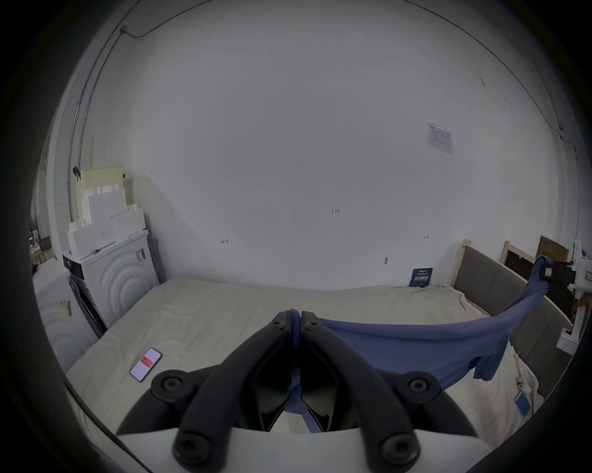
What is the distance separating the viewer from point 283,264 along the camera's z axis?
102.6 cm

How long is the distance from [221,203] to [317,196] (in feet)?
1.807

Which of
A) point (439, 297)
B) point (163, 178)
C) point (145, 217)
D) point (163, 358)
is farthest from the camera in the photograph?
point (145, 217)

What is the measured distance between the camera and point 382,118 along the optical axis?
2.424ft

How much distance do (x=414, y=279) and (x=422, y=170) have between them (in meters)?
0.709

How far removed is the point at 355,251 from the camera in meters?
0.972

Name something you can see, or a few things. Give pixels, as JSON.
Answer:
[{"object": "phone", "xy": [145, 364]}, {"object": "shirt", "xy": [400, 349]}]

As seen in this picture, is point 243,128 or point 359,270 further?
point 359,270

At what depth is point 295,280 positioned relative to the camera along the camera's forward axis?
1.052 metres

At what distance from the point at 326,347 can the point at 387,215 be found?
0.983 meters

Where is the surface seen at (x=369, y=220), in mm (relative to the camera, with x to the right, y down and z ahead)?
(404, -95, 915)

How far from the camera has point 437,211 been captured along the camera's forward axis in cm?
85.9

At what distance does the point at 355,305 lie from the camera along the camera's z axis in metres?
0.848

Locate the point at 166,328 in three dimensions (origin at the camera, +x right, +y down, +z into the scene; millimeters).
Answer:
(-599, 425, 588)

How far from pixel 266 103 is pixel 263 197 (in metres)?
0.543

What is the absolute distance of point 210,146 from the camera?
0.850m

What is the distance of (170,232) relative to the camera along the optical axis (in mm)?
1037

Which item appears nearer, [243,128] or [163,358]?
[163,358]
